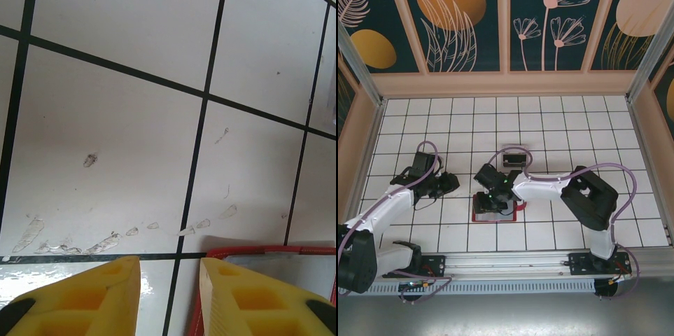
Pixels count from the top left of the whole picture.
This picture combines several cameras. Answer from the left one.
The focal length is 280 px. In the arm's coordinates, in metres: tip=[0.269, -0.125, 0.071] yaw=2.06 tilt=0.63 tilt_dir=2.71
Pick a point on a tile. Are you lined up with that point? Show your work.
Tile: pixel (104, 242)
Spot straight below the gripper: (110, 224)
Error right in the image ≈ -0.004 m
Error up in the image ≈ -0.009 m
Image right, in the arm's axes = (cos(yaw), sin(yaw)) = (cos(2.06), sin(2.06)) = (-0.470, 0.883)
Image up, in the arm's axes = (-sin(yaw), cos(yaw)) = (-0.883, -0.470)
Move = error right × image right + error up × image up = -0.004 × (-0.470, 0.883) + (-0.009) × (-0.883, -0.470) = (0.010, 0.001) m
Target = tip + move = (0.269, -0.125) + (0.010, 0.001) = (0.279, -0.124) m
Distance to move = √(0.010² + 0.001²) = 0.010 m
Lined up (within 0.02 m)? 0.010 < 0.02, so yes
